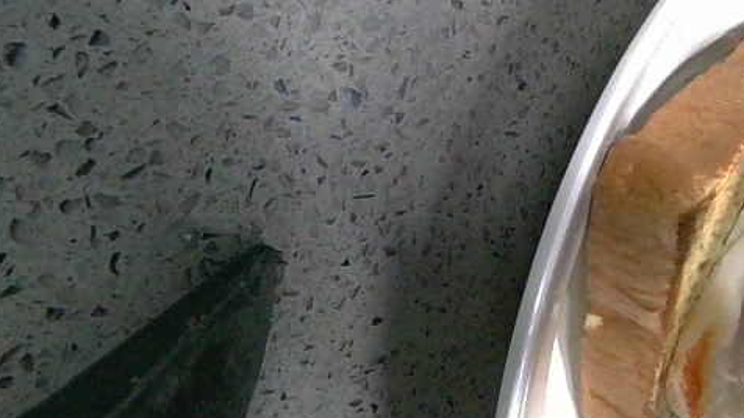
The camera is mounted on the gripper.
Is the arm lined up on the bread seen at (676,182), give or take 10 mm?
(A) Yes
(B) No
(B) No
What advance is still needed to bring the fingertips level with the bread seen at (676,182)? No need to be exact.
12 mm
